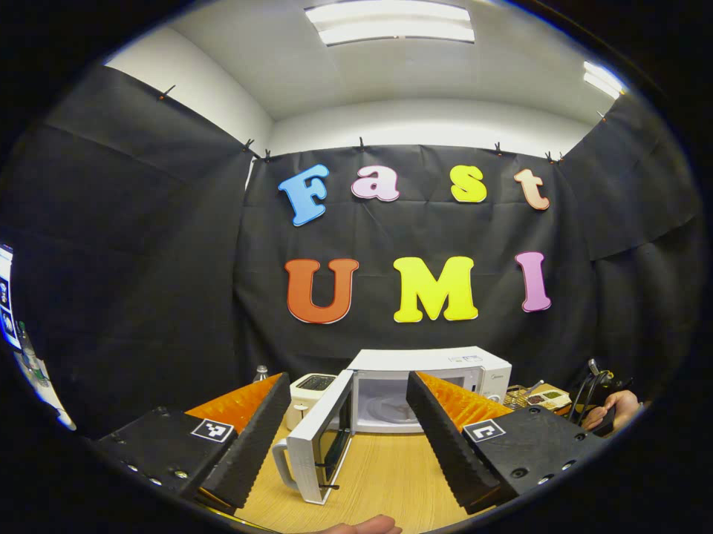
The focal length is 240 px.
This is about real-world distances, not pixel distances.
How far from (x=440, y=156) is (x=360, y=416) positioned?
1.269 meters

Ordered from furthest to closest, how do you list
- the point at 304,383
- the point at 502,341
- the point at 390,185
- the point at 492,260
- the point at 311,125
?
the point at 311,125, the point at 390,185, the point at 492,260, the point at 502,341, the point at 304,383

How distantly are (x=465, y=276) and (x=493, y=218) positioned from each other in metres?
0.342

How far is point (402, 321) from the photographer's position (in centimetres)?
84.3

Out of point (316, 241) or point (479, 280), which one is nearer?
point (479, 280)

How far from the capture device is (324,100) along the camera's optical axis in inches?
69.15

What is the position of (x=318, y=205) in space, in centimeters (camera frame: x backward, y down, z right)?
(-102.7, -31.3, -16.8)

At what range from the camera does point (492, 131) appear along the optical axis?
1160 millimetres

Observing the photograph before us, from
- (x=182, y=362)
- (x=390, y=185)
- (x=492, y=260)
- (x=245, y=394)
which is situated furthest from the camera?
(x=390, y=185)

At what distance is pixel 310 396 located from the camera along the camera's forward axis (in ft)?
1.526

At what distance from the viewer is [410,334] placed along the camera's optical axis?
82.4 centimetres

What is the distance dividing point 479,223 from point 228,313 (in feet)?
3.718

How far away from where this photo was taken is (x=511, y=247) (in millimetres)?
845

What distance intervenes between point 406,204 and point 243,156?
2.834 ft

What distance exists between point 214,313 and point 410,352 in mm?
735

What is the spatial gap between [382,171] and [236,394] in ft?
3.721

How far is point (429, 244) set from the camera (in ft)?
3.009

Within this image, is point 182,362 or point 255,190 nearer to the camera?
point 182,362

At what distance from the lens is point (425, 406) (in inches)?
4.05

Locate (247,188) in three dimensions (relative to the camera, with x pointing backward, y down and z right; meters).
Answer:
(-1.028, -0.445, -0.536)

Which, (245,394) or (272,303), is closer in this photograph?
(245,394)

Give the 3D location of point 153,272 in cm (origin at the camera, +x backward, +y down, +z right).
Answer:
(-59.5, 1.9, -69.8)

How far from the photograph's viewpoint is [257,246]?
0.946m
